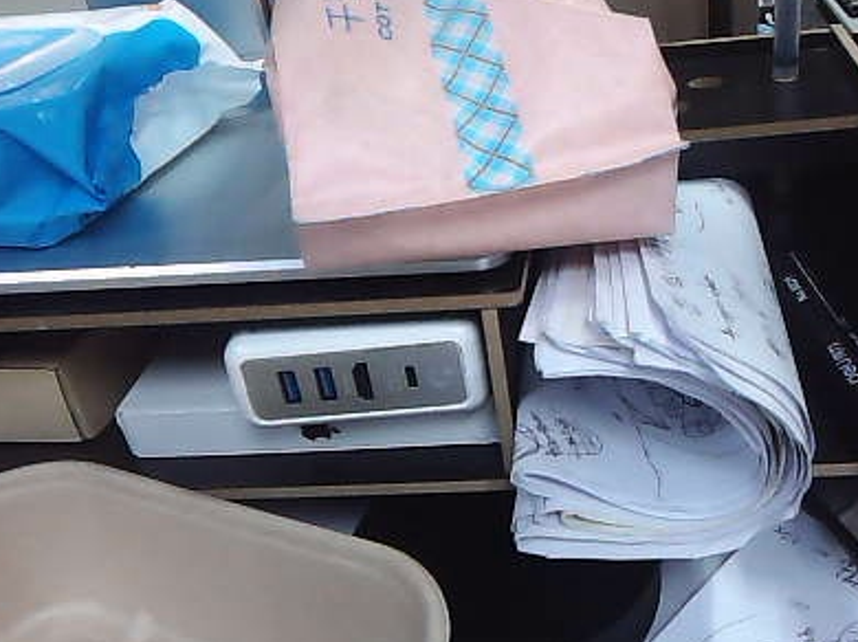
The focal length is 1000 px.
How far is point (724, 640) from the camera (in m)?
0.30
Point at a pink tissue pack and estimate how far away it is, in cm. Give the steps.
Location: (474, 64)
Opposite edges: (268, 89), (658, 52)
Apparent size = √((658 − 268)² + (89 − 52)²) = 392 px
Actual size ≈ 10.6 cm
Depth = focal length × actual size ÷ apparent size = 1000 × 10.6 ÷ 392 = 27.0 cm
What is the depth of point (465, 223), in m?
0.26
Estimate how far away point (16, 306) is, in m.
0.31
